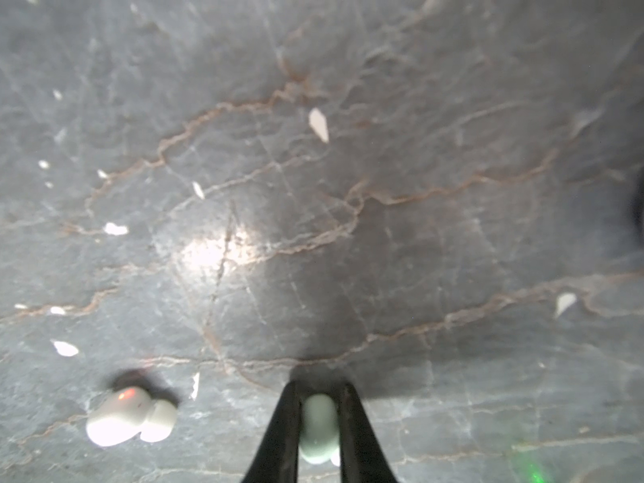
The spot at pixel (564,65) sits 0.051 metres from the camera.
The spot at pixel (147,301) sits 0.082 metres from the camera.
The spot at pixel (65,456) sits 0.128 metres from the camera.
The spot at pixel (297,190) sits 0.064 metres from the camera.
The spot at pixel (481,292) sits 0.073 metres from the camera.
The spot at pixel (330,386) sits 0.095 metres from the camera.
